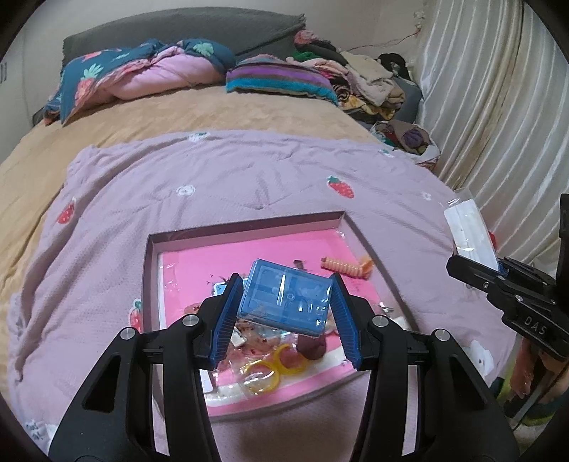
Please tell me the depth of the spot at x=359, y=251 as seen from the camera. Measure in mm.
326 mm

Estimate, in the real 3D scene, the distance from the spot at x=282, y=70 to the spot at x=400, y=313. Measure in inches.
44.9 in

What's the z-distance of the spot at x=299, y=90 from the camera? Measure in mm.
969 mm

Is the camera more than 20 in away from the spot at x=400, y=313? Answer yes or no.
no

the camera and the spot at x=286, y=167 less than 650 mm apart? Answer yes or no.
yes

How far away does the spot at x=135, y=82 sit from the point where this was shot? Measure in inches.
26.9 in

